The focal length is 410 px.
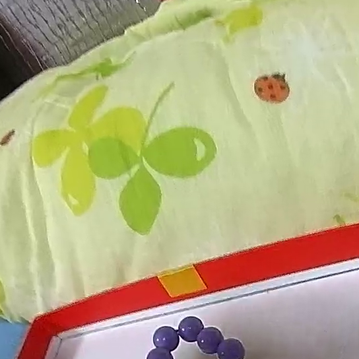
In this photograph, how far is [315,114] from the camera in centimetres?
20.3

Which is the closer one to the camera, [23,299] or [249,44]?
[249,44]

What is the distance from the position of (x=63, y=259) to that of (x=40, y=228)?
3.1cm

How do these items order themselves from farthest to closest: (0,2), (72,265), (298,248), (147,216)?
(0,2), (72,265), (147,216), (298,248)

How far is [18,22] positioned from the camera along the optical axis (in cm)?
83.4

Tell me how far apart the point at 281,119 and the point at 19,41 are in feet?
2.732

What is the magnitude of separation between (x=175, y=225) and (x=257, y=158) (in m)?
0.065

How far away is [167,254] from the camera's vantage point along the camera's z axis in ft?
0.811

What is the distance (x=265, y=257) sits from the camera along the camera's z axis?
0.207 metres

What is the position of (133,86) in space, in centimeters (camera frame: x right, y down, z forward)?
(-3.1, -6.6, 27.5)

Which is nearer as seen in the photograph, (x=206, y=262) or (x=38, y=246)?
(x=206, y=262)

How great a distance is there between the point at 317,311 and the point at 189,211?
93 millimetres

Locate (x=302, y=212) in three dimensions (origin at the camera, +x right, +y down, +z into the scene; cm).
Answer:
(6.5, 1.6, 20.9)

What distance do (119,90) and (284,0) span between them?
12.7cm

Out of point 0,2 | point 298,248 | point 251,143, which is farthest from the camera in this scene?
point 0,2

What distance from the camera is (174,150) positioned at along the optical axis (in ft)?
0.794

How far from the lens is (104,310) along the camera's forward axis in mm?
256

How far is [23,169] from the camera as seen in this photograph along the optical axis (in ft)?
1.021

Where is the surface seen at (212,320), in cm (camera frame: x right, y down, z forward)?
(1.9, 7.8, 21.5)

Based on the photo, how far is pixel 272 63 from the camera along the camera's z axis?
222 mm

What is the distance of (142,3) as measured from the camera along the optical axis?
0.793m

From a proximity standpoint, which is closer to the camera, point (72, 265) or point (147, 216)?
point (147, 216)

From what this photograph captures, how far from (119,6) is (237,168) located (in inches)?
27.88
